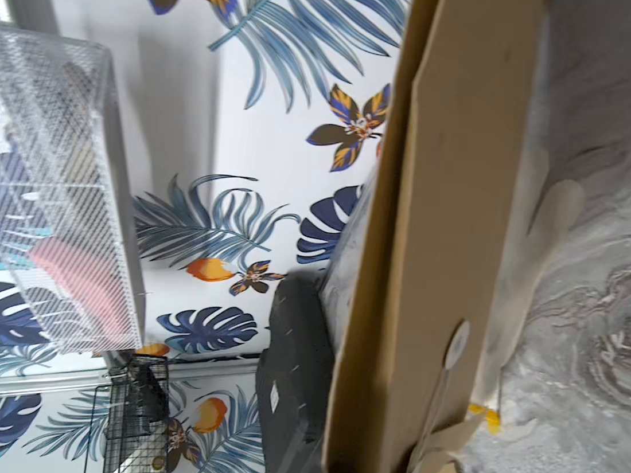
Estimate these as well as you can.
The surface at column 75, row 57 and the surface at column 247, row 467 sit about 0.841 meters from each other.
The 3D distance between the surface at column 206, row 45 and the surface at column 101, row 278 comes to 0.260 meters.
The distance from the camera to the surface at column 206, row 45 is 0.414 meters.
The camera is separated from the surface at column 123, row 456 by 0.797 meters.
